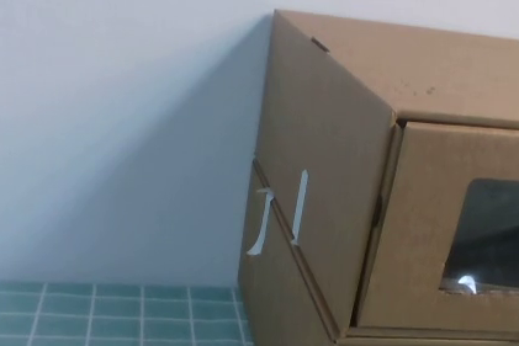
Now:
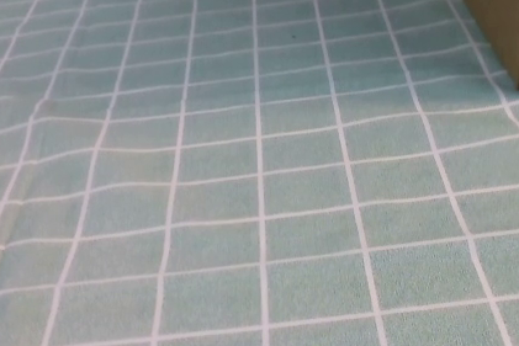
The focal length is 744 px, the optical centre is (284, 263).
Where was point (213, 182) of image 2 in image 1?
out of view
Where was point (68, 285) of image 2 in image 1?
out of view
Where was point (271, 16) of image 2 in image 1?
out of view
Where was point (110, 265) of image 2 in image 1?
out of view
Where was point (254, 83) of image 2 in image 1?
out of view
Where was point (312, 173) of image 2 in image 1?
out of view
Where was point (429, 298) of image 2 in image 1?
out of view
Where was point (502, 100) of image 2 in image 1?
out of view
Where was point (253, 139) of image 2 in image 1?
out of view
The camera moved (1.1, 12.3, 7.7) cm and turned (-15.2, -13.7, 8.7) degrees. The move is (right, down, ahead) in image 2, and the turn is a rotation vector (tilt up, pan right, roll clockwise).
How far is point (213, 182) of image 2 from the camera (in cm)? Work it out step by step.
Same point in image 1: out of view, so can't triangulate
Estimated depth ≈ 40.1 cm
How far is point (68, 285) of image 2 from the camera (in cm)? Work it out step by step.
Same point in image 1: out of view, so can't triangulate
Estimated depth ≈ 35.0 cm
